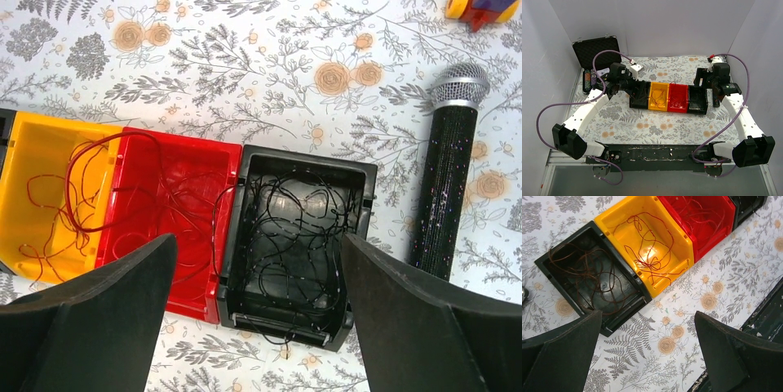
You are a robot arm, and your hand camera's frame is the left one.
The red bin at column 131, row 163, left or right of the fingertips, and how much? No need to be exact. I'd say 13 cm to the left.
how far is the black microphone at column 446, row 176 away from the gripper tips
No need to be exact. Roughly 24 cm.
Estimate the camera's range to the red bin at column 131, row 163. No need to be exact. Its depth is about 31 cm.
